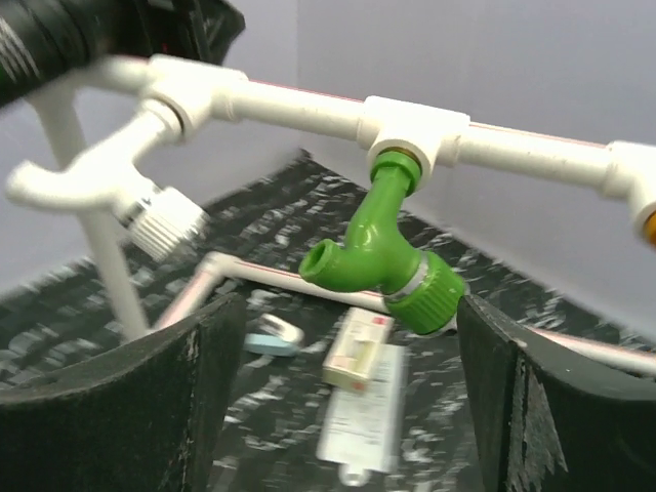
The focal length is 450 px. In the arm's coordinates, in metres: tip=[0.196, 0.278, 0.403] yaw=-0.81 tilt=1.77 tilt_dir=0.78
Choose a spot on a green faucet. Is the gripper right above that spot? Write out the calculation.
Green faucet: pixel (379, 263)
Going straight down, the gripper lands: below the image
Gap right in the image ~ 0.014 m
Gap up in the image ~ 0.046 m
Image right, in the arm's axes = (cos(yaw), sin(yaw)) = (cos(-0.81), sin(-0.81)) = (0.689, -0.724)
Image up, in the arm's axes = (-sin(yaw), cos(yaw)) = (0.724, 0.689)
Move = gap right * image right + gap up * image up = 0.014 * (0.689, -0.724) + 0.046 * (0.724, 0.689) = (0.043, 0.022) m
Goal = tip + move = (0.196, 0.278) + (0.043, 0.022) = (0.239, 0.300) m
Length of the move = sqrt(0.043**2 + 0.022**2) = 0.048 m
Lined up (within 0.02 m)? 0.048 >= 0.02, so no
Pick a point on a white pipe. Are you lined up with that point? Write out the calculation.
White pipe: pixel (98, 235)
Going straight down, the gripper lands: below the image
Gap right in the image ~ -0.236 m
Gap up in the image ~ 0.233 m
Image right, in the arm's axes = (cos(yaw), sin(yaw)) = (cos(-0.81), sin(-0.81)) = (0.689, -0.724)
Image up, in the arm's axes = (-sin(yaw), cos(yaw)) = (0.724, 0.689)
Move = gap right * image right + gap up * image up = -0.236 * (0.689, -0.724) + 0.233 * (0.724, 0.689) = (0.006, 0.331) m
Goal = tip + move = (0.196, 0.278) + (0.006, 0.331) = (0.202, 0.609) m
Length of the move = sqrt(0.006**2 + 0.331**2) = 0.331 m
Lined up (within 0.02 m)? 0.331 >= 0.02, so no
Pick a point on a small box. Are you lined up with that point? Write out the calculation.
Small box: pixel (364, 332)
Going straight down, the gripper lands: below the image
Gap right in the image ~ 0.028 m
Gap up in the image ~ 0.282 m
Image right, in the arm's axes = (cos(yaw), sin(yaw)) = (cos(-0.81), sin(-0.81)) = (0.689, -0.724)
Image up, in the arm's axes = (-sin(yaw), cos(yaw)) = (0.724, 0.689)
Move = gap right * image right + gap up * image up = 0.028 * (0.689, -0.724) + 0.282 * (0.724, 0.689) = (0.223, 0.174) m
Goal = tip + move = (0.196, 0.278) + (0.223, 0.174) = (0.419, 0.452) m
Length of the move = sqrt(0.223**2 + 0.174**2) = 0.283 m
Lined up (within 0.02 m)? 0.283 >= 0.02, so no
